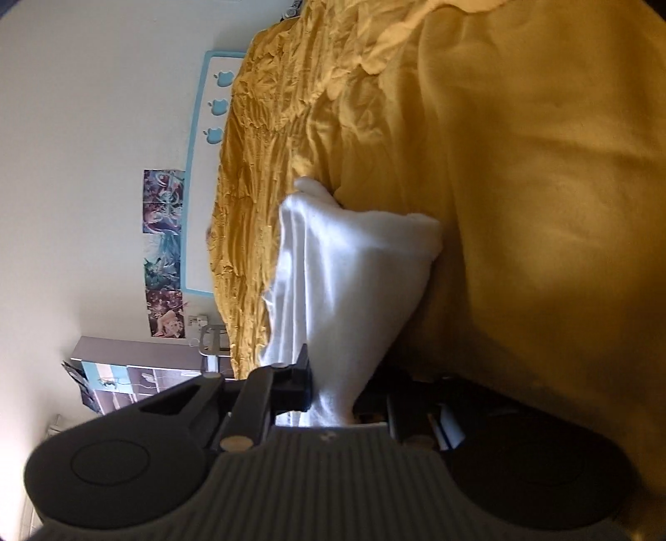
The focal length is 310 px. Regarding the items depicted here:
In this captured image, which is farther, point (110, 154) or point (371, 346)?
point (110, 154)

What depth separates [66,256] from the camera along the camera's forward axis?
1599mm

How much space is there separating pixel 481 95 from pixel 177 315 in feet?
7.483

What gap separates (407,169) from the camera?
0.120m

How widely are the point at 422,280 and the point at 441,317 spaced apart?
1.4cm

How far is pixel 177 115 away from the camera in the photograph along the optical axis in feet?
4.766

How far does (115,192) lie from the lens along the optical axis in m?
1.548

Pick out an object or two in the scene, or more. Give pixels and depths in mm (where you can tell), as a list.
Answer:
- blue-framed panel (200,167): 1595 mm
- bedspread (520,187)

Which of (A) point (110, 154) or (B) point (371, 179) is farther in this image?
(A) point (110, 154)

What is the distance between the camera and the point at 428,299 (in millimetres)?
91

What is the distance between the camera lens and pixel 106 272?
5.720 feet

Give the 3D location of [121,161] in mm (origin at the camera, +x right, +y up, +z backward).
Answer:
(-1256, 717, -1478)

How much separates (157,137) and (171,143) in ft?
0.320

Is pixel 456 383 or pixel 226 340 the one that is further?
pixel 226 340

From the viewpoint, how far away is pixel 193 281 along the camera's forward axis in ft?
6.255

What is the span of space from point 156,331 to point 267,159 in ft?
5.446

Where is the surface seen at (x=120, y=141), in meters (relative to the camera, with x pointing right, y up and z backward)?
(-1.245, 0.829, -1.422)

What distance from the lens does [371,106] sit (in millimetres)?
160
